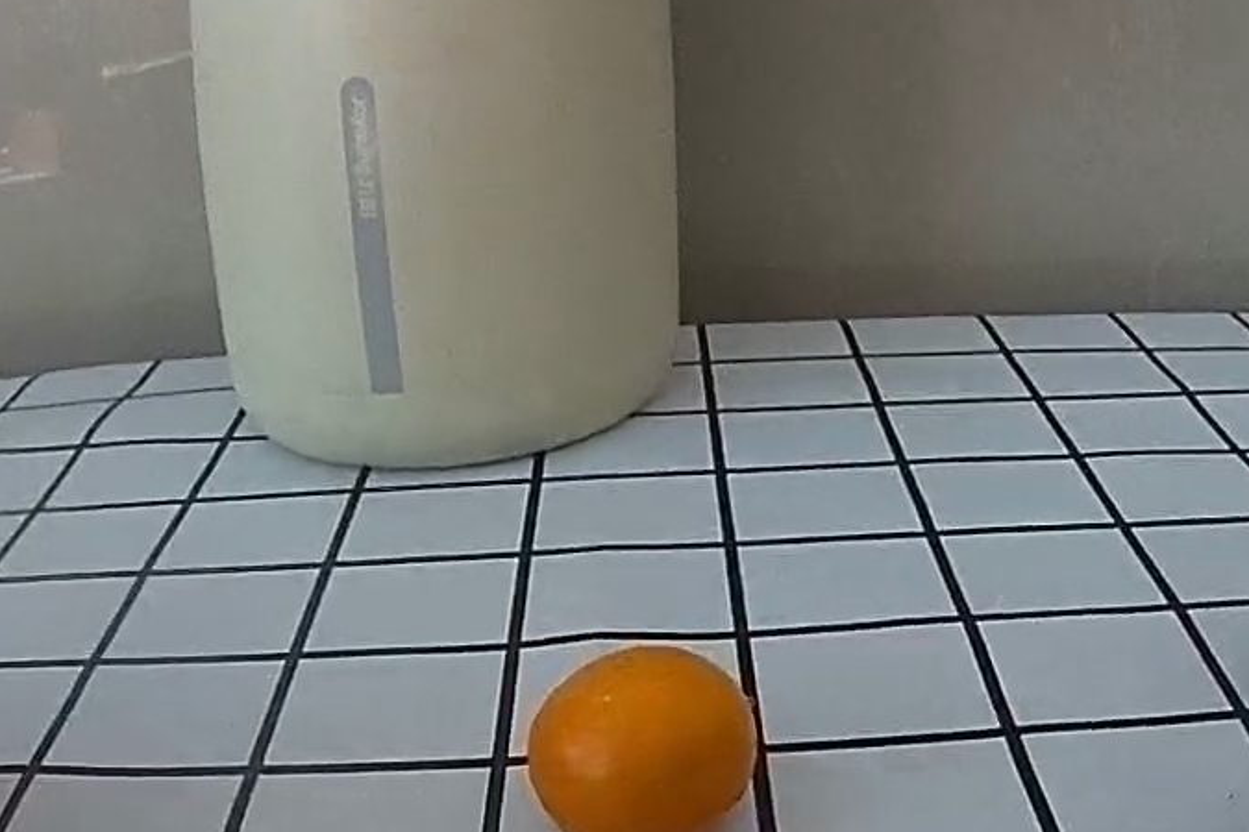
Let's figure out how wide the orange at pixel <648, 738> is. -> 0.036m
What distance separates the tall cream thermos jug from the camera? -> 0.306m
What's the distance between the tall cream thermos jug at pixel <432, 28> and the orange at pixel <648, 738>? -> 0.193m
